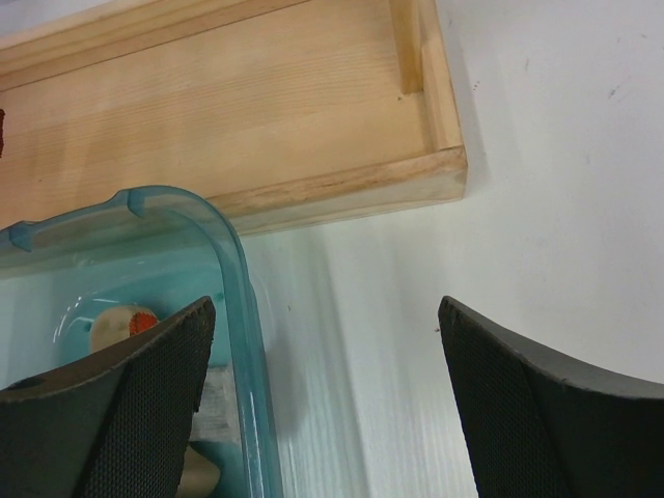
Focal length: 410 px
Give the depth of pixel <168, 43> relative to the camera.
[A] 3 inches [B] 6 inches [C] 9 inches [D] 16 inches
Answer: [D] 16 inches
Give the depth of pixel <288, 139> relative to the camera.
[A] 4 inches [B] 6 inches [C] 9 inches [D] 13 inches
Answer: [D] 13 inches
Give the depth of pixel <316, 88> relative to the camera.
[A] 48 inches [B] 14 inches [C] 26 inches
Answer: [B] 14 inches
